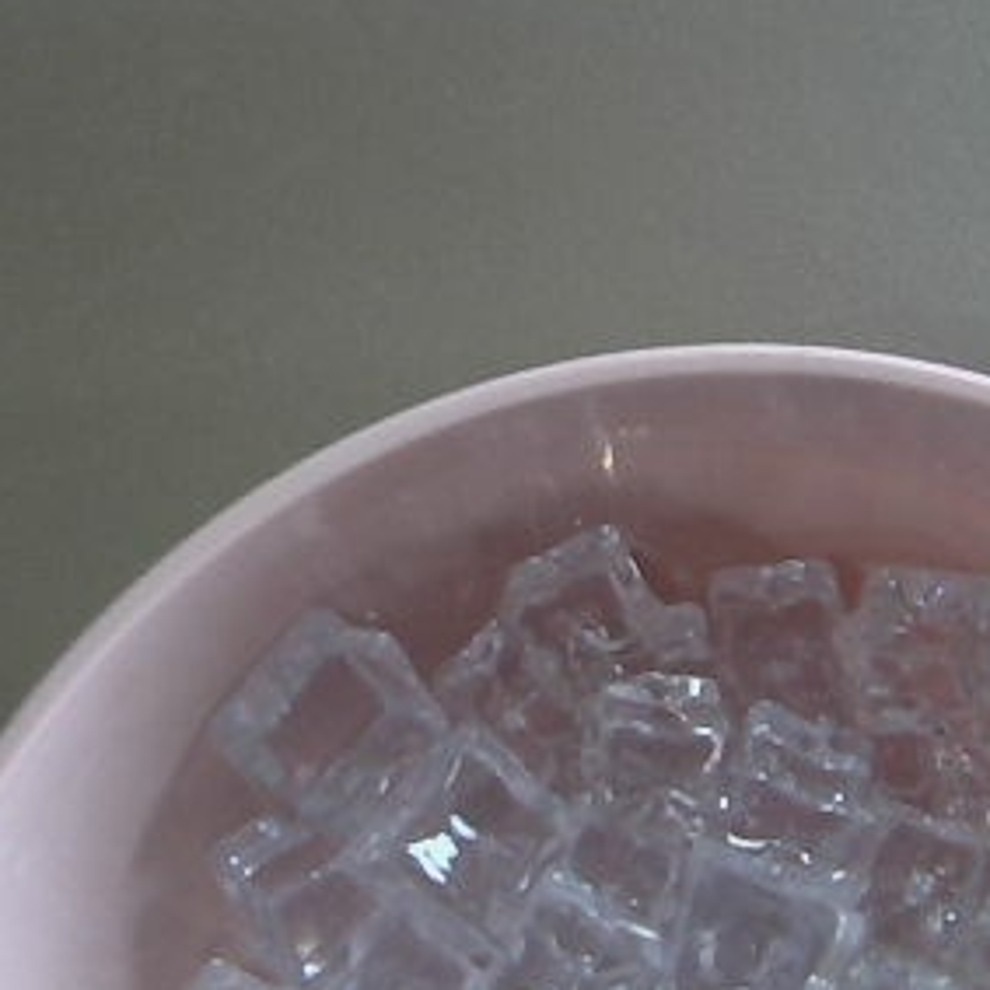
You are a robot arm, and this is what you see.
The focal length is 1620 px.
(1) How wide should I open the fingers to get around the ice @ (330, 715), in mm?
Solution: About 29 millimetres.
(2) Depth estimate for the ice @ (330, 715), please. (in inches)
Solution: Close to 9.3 inches.
